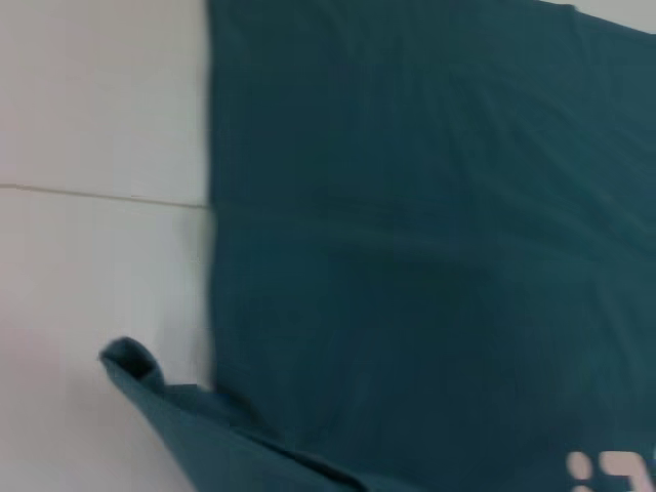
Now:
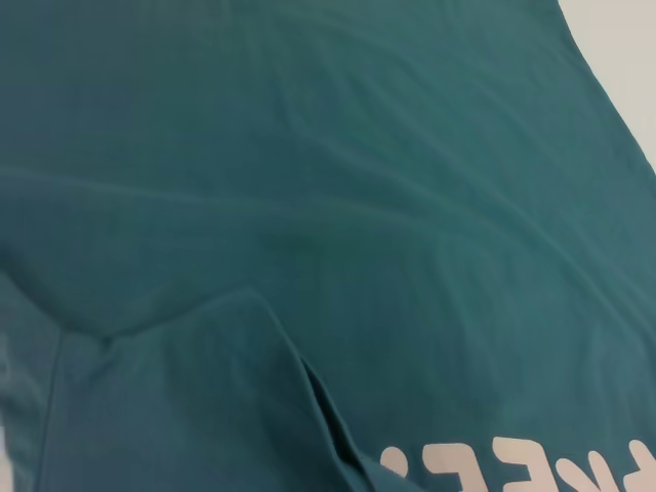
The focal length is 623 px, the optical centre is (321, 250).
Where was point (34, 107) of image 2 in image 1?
[281, 164]
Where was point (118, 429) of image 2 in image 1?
[382, 420]
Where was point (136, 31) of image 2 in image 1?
[340, 95]
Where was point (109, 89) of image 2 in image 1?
[329, 147]
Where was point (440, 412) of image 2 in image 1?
[615, 424]
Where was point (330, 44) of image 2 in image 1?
[489, 95]
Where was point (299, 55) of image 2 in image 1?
[465, 108]
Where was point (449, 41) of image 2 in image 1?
[589, 86]
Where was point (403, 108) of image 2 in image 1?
[556, 152]
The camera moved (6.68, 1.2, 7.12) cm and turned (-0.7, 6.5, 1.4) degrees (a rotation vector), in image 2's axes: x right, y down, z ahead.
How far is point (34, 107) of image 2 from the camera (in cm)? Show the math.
Match in image 1: (281, 164)
Lens distortion: small
Without the rotation = (281, 164) rotated by (0.7, -6.5, -1.4) degrees = (207, 157)
Disparity in x = 207 − 34 = 173 px
Pixels from centre = 207 − 321 = -114 px
Depth = (focal length × move right − pixels from centre × move ahead) / disparity = (623 × 6.68 − (-114) × 7.12) / 173 = (4161.64 − (-811.68)) / 173 = 4973.32 / 173 = 28.7 cm
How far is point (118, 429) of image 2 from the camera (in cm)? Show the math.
Match in image 1: (382, 420)
Lens distortion: small
Without the rotation = (382, 420) rotated by (0.7, -6.5, -1.4) degrees = (315, 410)
Disparity in x = 315 − 118 = 197 px
Pixels from centre = 315 − 321 = -6 px
Depth = (focal length × move right − pixels from centre × move ahead) / disparity = (623 × 6.68 − (-6) × 7.12) / 197 = (4161.64 − (-42.72)) / 197 = 4204.36 / 197 = 21.3 cm
